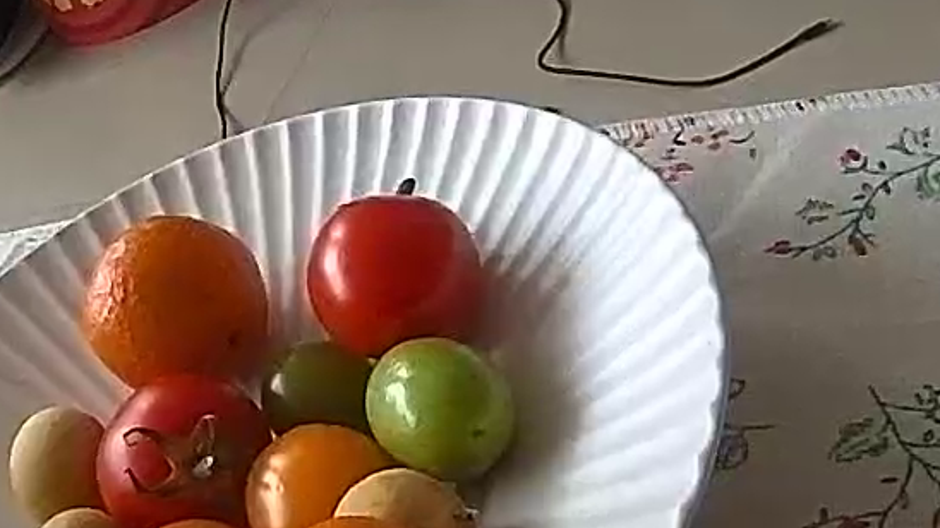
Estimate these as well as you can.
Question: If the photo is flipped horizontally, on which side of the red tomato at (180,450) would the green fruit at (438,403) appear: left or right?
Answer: Left.

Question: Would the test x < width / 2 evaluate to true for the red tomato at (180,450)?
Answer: Yes.

